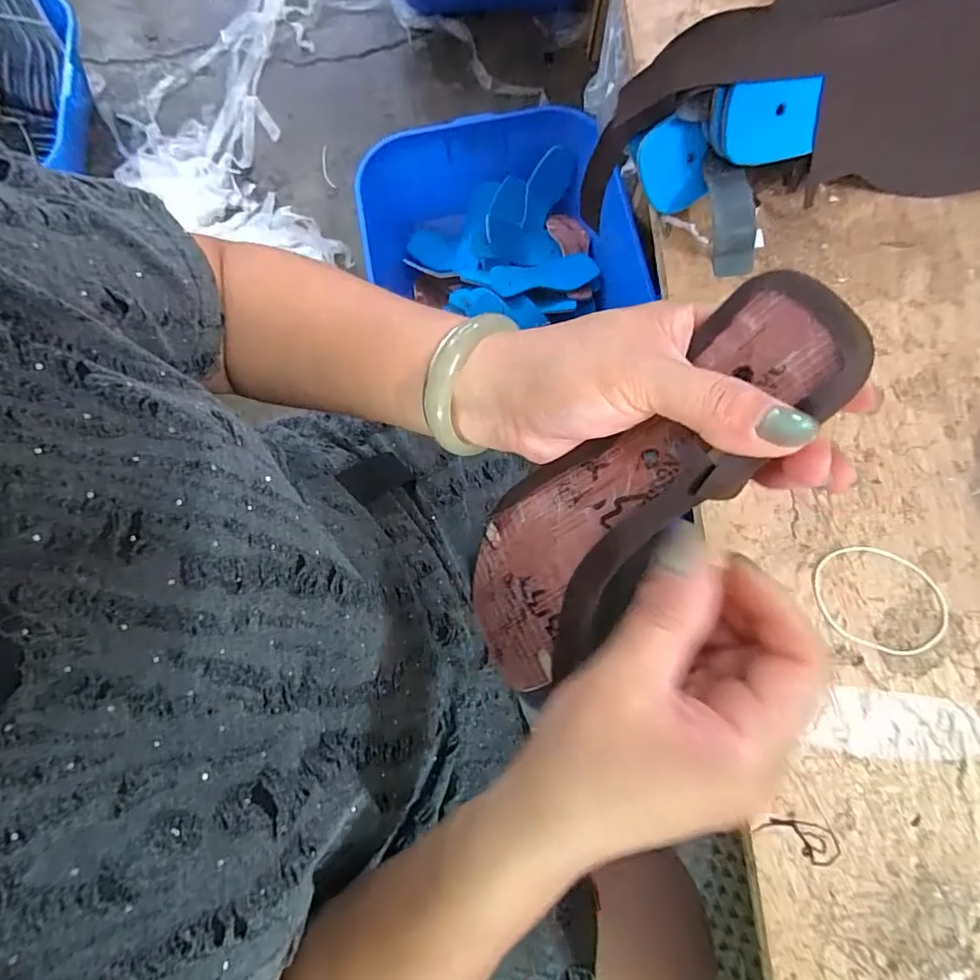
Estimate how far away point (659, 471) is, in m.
0.208
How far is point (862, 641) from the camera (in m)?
0.313
